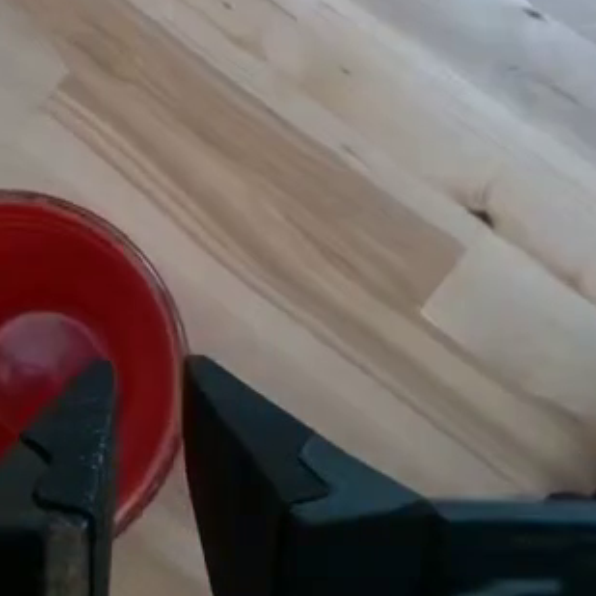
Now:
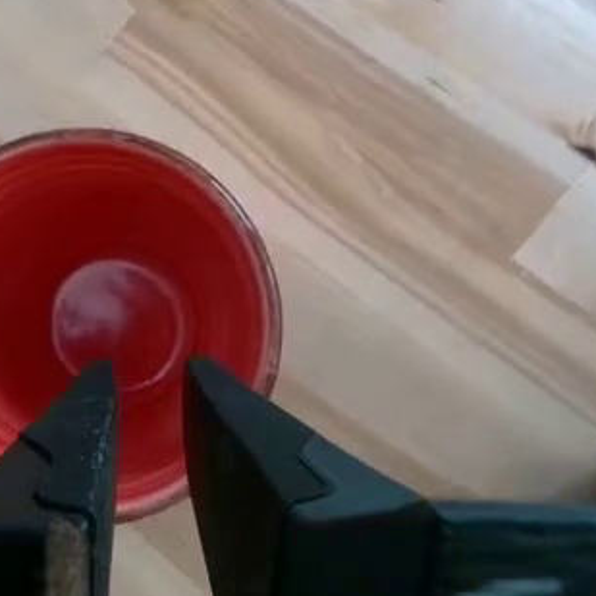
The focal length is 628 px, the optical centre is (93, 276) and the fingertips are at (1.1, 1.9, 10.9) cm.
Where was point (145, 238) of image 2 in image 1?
[71, 292]
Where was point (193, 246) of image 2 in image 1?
[115, 303]
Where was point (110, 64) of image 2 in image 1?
[46, 119]
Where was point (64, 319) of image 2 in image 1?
out of view
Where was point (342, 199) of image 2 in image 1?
[267, 257]
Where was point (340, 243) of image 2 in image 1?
[265, 300]
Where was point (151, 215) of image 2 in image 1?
[75, 271]
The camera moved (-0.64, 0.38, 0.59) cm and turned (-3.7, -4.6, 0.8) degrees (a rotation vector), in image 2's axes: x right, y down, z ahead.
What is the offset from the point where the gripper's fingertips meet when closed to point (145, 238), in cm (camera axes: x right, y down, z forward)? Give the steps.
In image 1: (71, 292)
Lens distortion: small
Corrected for the turn = (71, 292) rotated by (3.7, 4.6, -0.8) degrees = (121, 251)
Disparity in x = 121 - 145 = -24 px
Pixels from centre = 121 - 93 = 28 px
Depth = (focal length * move right - pixels from centre * move ahead) / disparity = (628 * (-0.64) - 28 * 0.59) / (-24) = (-401.92 - 16.52) / (-24) = -418.44 / (-24) = 17.4 cm
Right of the camera = (x - centre x) * depth / focal length = (145 - 93) * 17.4 / 628 = 1.4 cm
Down from the camera = (y - centre y) * depth / focal length = (238 - 276) * 17.4 / 628 = -1.1 cm
Offset = (right, down, depth) - fingertips = (1.4, -1.1, 17.4) - (1.1, 1.9, 10.9) = (0.3, -3.0, 6.5) cm
If I closed now, would that point be between the fingertips? no
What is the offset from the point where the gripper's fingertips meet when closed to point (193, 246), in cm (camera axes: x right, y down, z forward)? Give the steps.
In image 1: (115, 303)
Lens distortion: small
Corrected for the turn = (115, 303) rotated by (3.7, 4.6, -0.8) degrees = (166, 262)
Disparity in x = 166 - 193 = -27 px
Pixels from centre = 166 - 93 = 73 px
Depth = (focal length * move right - pixels from centre * move ahead) / disparity = (628 * (-0.64) - 73 * 0.59) / (-27) = (-401.92 - 43.07) / (-27) = -444.99 / (-27) = 16.5 cm
Right of the camera = (x - centre x) * depth / focal length = (193 - 93) * 16.5 / 628 = 2.6 cm
Down from the camera = (y - centre y) * depth / focal length = (246 - 276) * 16.5 / 628 = -0.8 cm
Offset = (right, down, depth) - fingertips = (2.6, -0.8, 16.5) - (1.1, 1.9, 10.9) = (1.5, -2.7, 5.6) cm
If I closed now, would that point be between the fingertips? no
